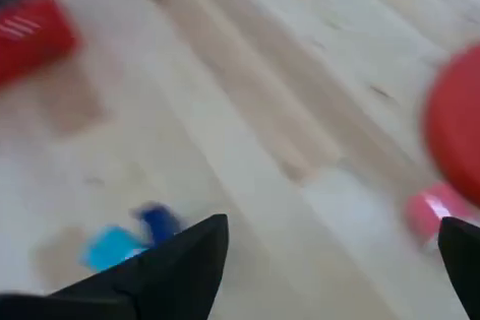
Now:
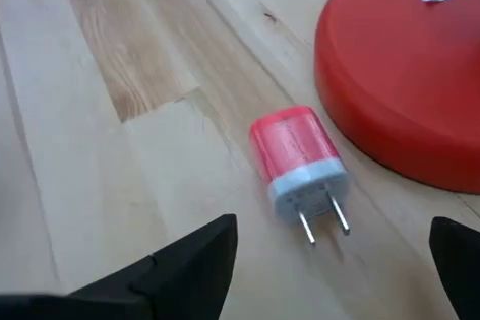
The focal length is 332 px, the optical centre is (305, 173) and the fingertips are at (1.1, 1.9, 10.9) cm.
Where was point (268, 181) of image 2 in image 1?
[426, 239]
